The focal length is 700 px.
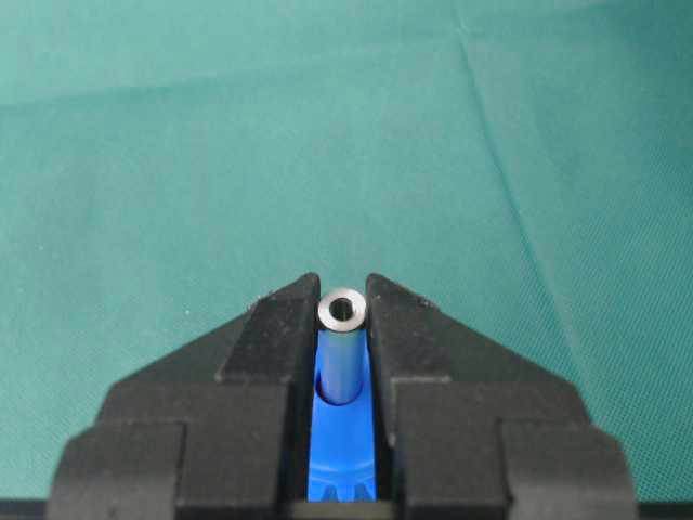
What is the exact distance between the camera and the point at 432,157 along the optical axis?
0.973 feet

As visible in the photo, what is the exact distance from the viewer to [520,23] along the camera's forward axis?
13.06 inches

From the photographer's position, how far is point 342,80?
0.319m

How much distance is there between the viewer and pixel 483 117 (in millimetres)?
306

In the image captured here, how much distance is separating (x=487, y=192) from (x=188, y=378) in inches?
8.38

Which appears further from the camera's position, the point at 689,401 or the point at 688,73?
the point at 688,73

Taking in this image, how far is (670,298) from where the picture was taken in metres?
0.262

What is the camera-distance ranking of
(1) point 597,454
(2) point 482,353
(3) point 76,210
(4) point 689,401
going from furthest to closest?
(3) point 76,210
(4) point 689,401
(2) point 482,353
(1) point 597,454

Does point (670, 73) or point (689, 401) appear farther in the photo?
point (670, 73)

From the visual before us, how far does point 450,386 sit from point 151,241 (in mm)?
209

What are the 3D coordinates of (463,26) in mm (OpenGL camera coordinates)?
(57, 115, -332)

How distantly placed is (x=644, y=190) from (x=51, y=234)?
0.790ft

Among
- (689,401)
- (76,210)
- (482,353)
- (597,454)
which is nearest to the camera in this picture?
(597,454)

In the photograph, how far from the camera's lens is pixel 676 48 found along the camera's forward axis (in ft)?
1.053

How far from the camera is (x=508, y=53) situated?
323 millimetres

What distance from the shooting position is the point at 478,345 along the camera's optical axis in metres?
0.110

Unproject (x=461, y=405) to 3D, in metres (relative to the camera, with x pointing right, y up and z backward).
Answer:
(0.015, -0.017, -0.090)

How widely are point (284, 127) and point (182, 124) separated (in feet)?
0.148

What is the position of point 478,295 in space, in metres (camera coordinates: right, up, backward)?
(0.051, -0.009, -0.265)

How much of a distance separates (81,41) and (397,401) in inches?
11.89

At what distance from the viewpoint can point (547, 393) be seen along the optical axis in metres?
0.093

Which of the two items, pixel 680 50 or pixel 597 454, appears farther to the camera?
pixel 680 50
